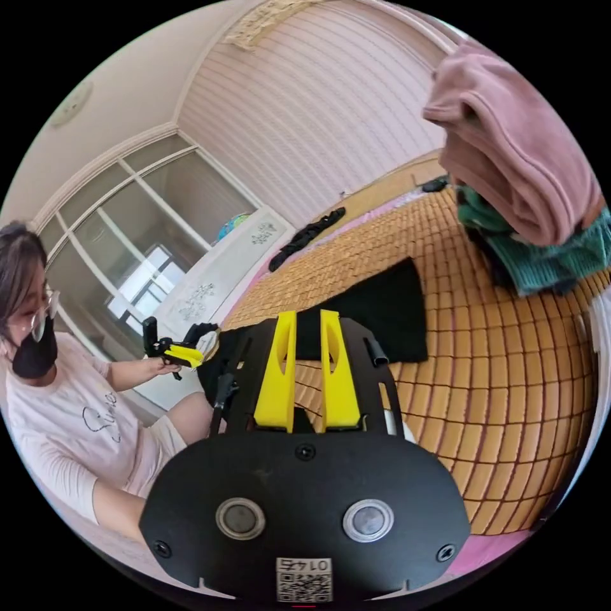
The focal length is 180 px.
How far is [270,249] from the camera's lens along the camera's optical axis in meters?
1.960

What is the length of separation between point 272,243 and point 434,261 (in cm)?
194.3

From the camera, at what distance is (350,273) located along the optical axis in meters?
0.535

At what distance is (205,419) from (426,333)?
850 mm

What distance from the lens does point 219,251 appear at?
163.7cm

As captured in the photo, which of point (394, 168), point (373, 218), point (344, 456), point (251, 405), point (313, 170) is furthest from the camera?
point (313, 170)

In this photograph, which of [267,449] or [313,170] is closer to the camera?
[267,449]

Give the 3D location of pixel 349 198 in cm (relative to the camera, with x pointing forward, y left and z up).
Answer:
(137.8, -38.1, 100.7)

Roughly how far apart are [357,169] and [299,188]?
0.698 metres

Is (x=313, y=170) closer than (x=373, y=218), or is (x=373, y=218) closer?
(x=373, y=218)

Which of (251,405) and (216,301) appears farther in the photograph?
(216,301)

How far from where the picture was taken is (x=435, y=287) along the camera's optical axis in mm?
276

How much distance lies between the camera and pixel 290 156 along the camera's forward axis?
56.61 inches

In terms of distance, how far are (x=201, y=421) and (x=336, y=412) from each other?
821mm

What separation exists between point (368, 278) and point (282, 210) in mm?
2103

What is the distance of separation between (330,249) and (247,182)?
194.1 cm

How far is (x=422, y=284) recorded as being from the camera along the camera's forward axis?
12.01 inches

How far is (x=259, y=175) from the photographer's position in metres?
1.737

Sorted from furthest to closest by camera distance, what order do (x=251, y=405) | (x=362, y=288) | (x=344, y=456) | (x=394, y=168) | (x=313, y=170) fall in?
(x=313, y=170) > (x=394, y=168) > (x=362, y=288) > (x=251, y=405) > (x=344, y=456)

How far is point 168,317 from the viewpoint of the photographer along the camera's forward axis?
129.0cm

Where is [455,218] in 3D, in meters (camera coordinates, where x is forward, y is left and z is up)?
(0.327, -0.389, 0.243)

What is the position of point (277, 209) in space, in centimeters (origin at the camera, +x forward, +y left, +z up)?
(208.5, 37.2, 134.1)

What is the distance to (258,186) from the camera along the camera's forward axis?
73.89 inches
